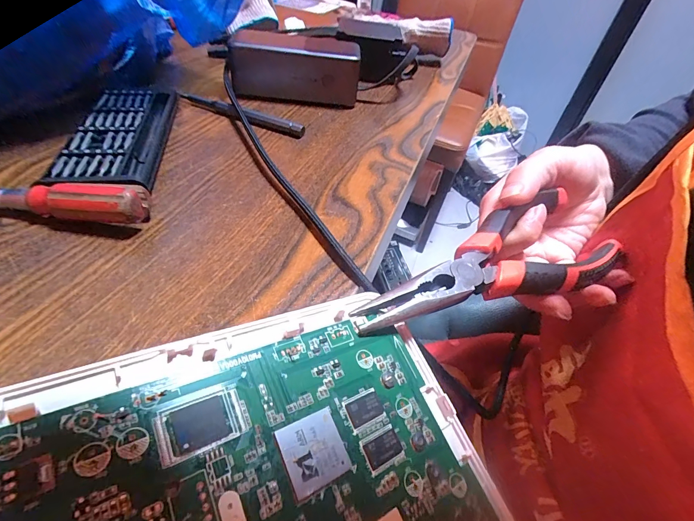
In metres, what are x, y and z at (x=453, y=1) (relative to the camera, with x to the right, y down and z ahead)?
(0.279, -0.683, 0.927)

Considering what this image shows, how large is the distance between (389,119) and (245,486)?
0.345 m

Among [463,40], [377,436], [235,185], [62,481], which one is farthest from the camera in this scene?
[463,40]

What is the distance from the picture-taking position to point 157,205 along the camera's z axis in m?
0.234

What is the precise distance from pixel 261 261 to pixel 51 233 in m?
0.123

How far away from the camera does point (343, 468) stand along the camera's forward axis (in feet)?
0.349

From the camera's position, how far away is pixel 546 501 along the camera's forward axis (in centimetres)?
20.8

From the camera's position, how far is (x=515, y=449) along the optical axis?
240 mm

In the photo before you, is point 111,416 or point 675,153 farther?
point 675,153

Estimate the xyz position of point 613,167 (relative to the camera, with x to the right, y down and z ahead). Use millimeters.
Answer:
(188, -66, 248)

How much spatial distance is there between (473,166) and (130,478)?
154.5cm

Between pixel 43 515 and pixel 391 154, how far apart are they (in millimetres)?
300

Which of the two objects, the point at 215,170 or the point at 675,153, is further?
the point at 215,170

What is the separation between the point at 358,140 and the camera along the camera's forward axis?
1.060ft

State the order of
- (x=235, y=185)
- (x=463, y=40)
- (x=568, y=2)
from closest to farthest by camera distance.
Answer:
(x=235, y=185) < (x=463, y=40) < (x=568, y=2)

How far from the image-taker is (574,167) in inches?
8.07

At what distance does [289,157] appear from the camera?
29.2cm

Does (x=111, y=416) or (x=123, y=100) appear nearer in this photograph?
(x=111, y=416)

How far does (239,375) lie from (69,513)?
47mm

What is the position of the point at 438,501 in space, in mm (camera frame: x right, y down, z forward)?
(30, 79, 115)

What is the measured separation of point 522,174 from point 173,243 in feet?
0.675

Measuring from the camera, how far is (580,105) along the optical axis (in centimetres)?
140.5

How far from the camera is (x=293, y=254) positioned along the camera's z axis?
216 mm
